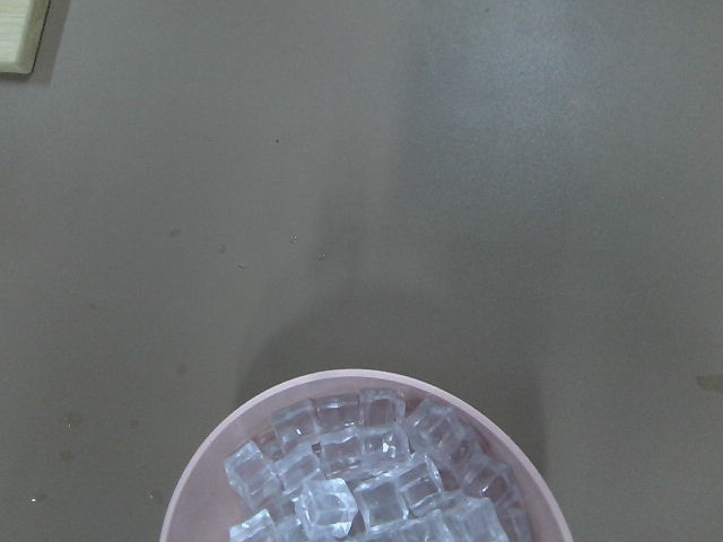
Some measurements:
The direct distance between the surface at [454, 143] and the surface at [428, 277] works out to 9 cm.
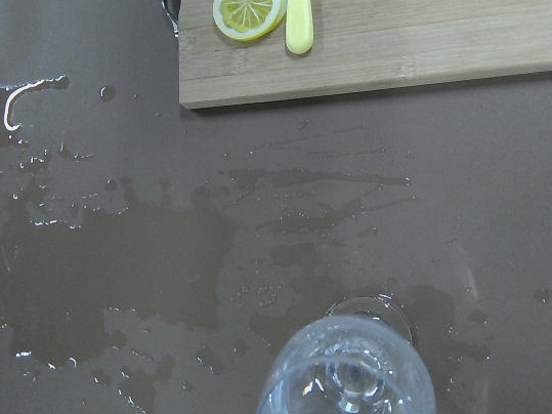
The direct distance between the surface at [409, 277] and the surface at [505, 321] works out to 7 cm.
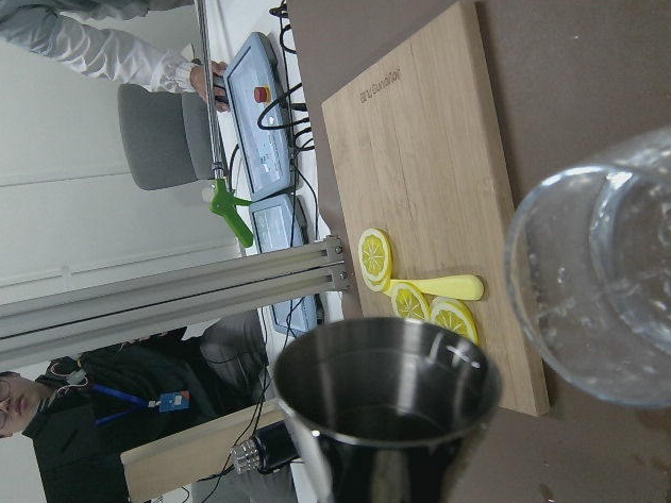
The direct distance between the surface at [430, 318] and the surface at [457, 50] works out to 23 cm.
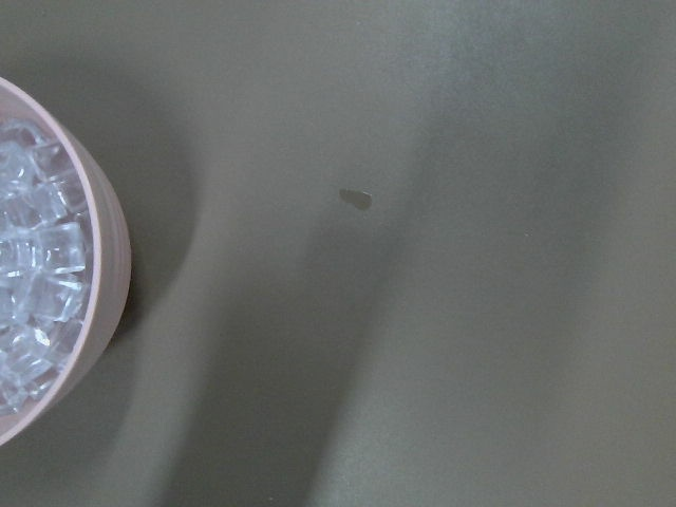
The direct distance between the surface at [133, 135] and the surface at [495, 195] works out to 24 cm.
